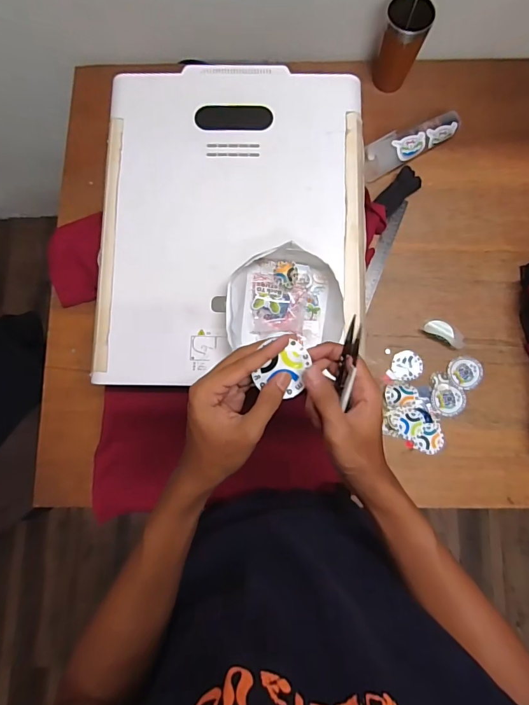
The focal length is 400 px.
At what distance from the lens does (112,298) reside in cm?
59.0

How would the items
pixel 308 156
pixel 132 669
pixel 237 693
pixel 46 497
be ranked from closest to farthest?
pixel 237 693
pixel 132 669
pixel 308 156
pixel 46 497

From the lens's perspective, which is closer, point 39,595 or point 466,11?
point 466,11

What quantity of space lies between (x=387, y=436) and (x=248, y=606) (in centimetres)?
44.6

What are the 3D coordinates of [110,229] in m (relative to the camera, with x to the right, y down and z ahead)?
(-0.237, -0.190, 0.607)

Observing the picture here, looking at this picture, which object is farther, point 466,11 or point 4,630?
point 4,630

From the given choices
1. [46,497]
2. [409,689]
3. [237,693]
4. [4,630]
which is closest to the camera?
[237,693]

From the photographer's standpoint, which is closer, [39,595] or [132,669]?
[132,669]

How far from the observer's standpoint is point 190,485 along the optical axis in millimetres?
360

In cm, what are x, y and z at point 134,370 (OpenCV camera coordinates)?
(-18.9, 2.5, 58.1)

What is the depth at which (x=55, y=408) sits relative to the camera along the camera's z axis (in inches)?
28.69

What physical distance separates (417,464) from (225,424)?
1.625 ft

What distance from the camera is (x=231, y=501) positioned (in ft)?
2.040

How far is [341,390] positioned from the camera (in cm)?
38.8

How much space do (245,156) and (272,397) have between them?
42.7 cm

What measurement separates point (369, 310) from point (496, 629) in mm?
513

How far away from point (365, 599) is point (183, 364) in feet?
1.189

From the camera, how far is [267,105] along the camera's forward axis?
0.616m

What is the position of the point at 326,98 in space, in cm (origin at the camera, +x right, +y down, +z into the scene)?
(9.8, -40.3, 61.5)

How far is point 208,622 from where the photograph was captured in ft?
1.168

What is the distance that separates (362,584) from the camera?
37.1cm

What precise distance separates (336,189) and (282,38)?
533 millimetres

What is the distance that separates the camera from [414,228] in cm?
76.6
